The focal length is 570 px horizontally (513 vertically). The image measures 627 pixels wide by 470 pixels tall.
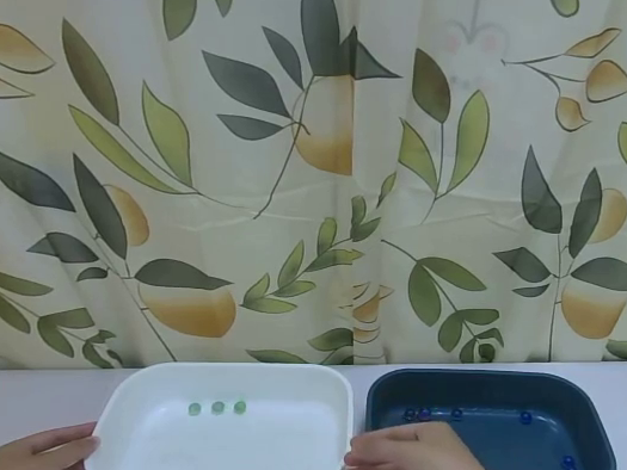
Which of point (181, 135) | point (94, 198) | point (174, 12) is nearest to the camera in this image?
point (174, 12)

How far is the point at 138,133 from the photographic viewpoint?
1.732 ft

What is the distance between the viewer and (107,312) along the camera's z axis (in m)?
0.711

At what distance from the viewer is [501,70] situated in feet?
1.646

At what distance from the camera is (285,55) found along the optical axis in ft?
1.670

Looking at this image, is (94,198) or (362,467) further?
(94,198)

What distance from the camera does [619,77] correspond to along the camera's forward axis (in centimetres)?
51.2

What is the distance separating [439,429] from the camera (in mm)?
475

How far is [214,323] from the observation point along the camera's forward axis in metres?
0.681

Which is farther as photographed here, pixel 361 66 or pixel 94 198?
pixel 94 198

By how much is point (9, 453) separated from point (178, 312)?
0.702ft

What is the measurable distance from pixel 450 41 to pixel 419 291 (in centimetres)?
30.8

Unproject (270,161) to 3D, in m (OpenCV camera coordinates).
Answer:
(-0.039, -0.078, 0.561)

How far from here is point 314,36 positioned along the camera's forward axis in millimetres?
509

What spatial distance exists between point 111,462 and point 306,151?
1.237 ft

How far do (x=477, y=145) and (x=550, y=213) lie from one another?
11.2cm

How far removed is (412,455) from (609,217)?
367 millimetres

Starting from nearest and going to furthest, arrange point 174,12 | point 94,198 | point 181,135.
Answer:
point 174,12
point 181,135
point 94,198

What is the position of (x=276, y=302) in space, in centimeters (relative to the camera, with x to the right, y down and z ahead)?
(-4.1, 8.5, 65.6)

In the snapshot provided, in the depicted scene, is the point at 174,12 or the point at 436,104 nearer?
the point at 174,12

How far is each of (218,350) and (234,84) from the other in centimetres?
36.5

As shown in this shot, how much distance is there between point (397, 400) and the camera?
2.110 feet

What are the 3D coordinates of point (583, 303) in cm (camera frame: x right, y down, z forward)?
(32.8, 9.3, 65.4)
